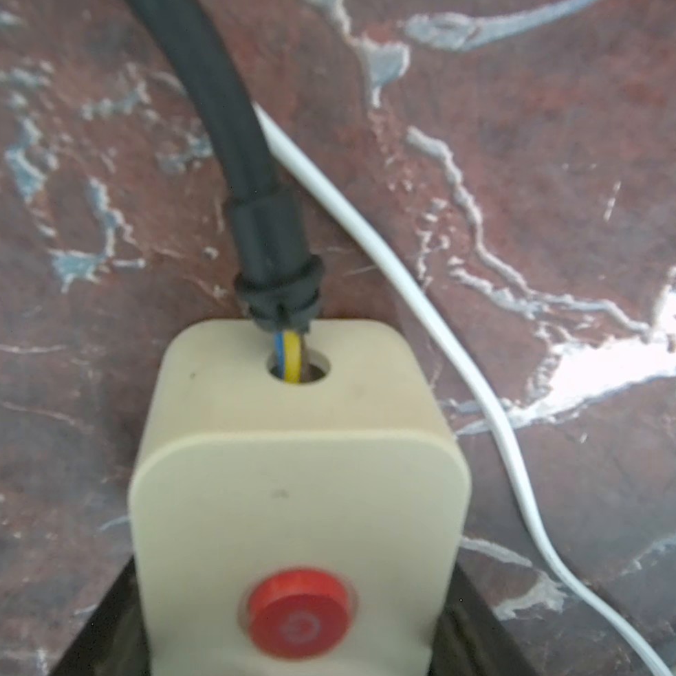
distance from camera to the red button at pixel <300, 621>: 6.7cm
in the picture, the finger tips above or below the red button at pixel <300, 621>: above
